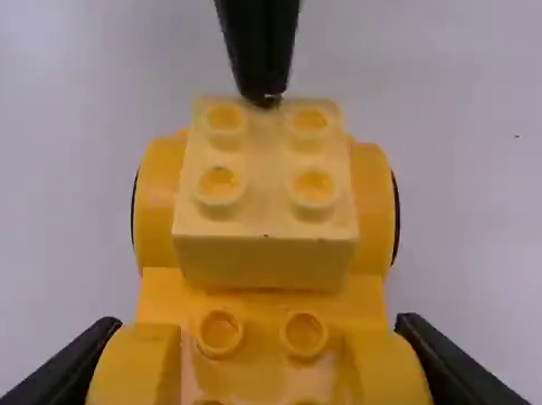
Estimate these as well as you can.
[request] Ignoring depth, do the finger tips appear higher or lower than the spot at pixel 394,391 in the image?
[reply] Higher.
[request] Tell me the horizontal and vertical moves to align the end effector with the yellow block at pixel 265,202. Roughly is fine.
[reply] Right: 0 cm, then up: 4 cm.
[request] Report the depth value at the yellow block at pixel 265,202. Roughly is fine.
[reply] 8 cm.
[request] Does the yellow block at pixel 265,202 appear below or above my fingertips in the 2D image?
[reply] Above.
